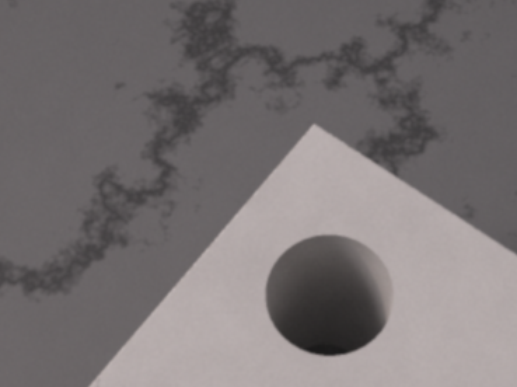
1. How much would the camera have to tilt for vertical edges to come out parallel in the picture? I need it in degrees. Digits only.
64
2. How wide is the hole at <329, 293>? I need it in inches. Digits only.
1
